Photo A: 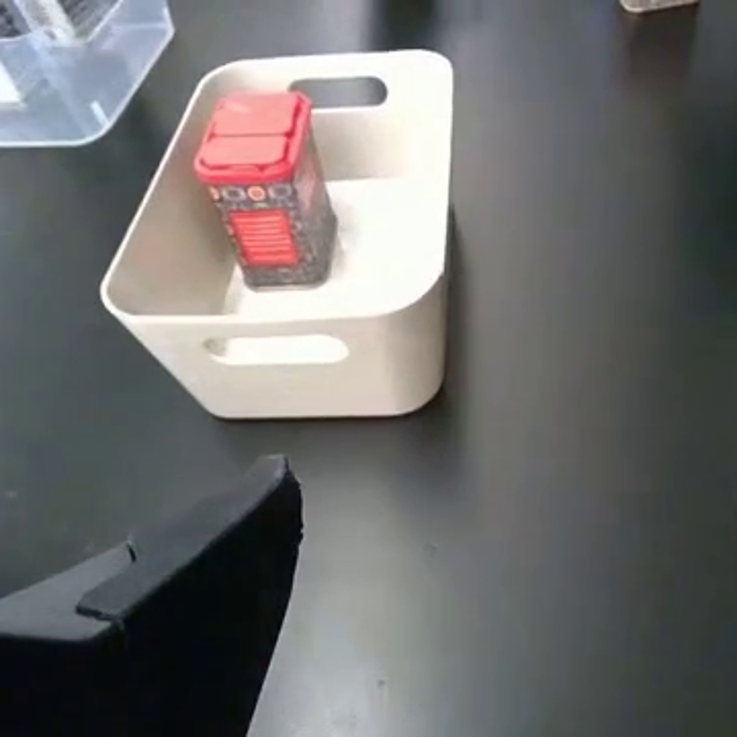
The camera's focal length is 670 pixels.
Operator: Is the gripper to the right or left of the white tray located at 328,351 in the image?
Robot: right
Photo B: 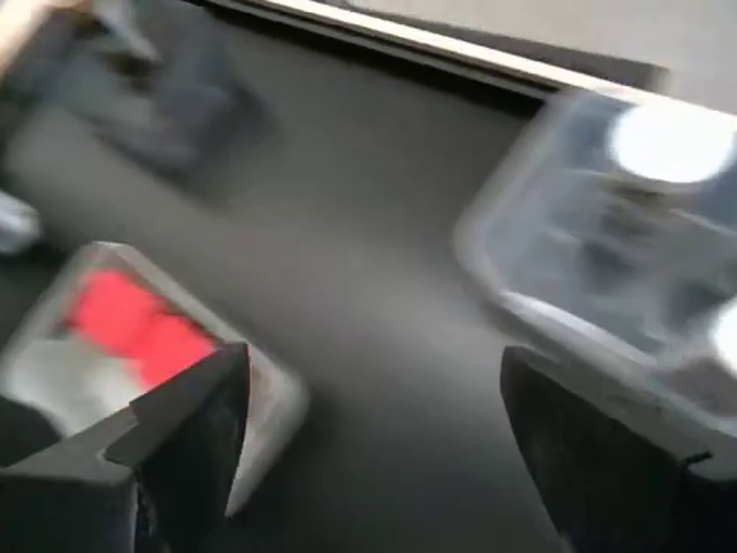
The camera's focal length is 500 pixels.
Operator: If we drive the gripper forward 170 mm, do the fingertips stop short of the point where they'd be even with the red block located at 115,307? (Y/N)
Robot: Y
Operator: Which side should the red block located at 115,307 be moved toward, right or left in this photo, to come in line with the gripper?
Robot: right
